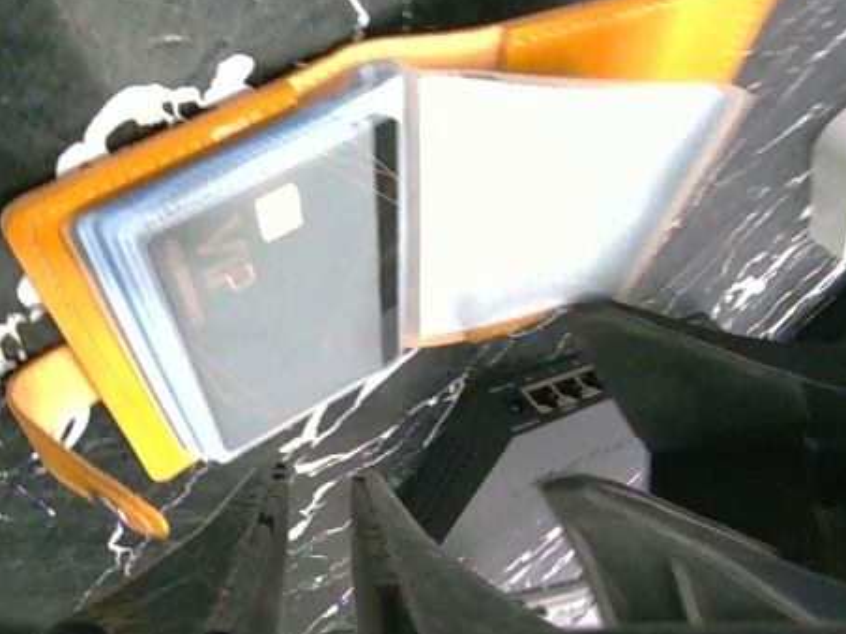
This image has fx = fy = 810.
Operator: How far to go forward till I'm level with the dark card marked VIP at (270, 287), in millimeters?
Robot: 43 mm
